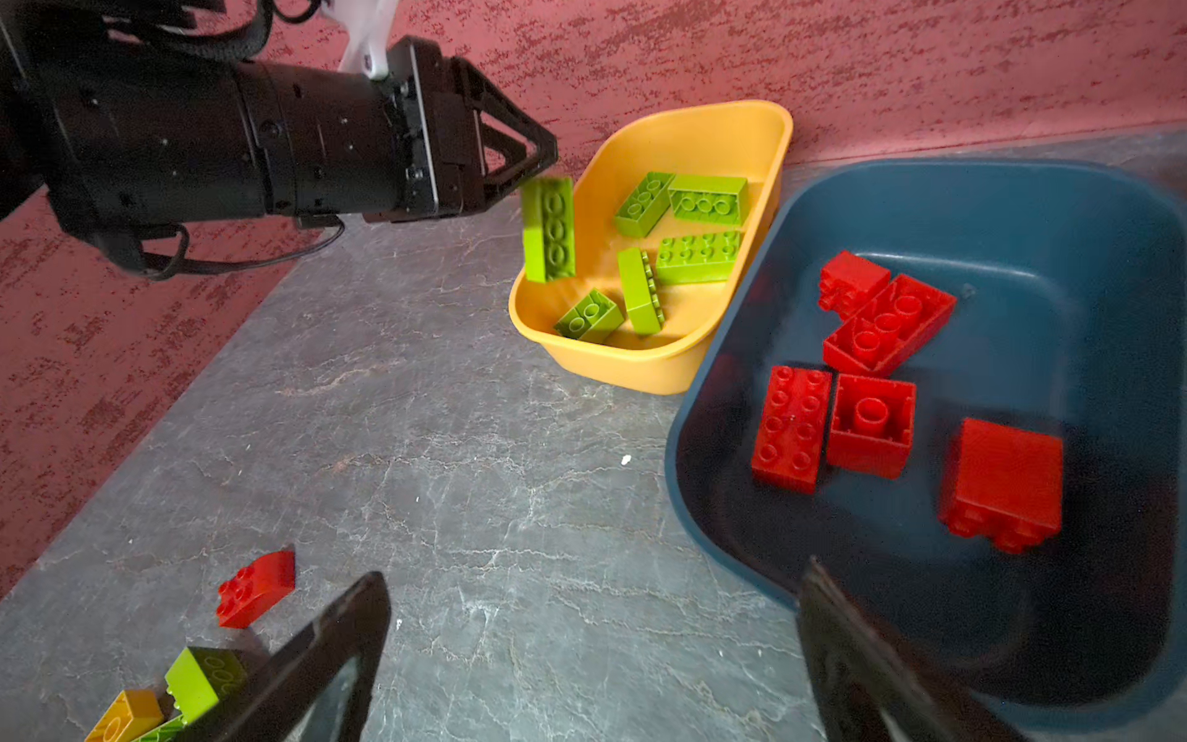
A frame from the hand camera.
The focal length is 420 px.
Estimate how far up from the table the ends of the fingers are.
0.157 m
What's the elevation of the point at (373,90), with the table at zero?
0.214 m
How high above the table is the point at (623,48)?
0.112 m
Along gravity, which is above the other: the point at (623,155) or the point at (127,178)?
The point at (127,178)
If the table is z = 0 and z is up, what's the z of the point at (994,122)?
0.000 m
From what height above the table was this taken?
0.255 m
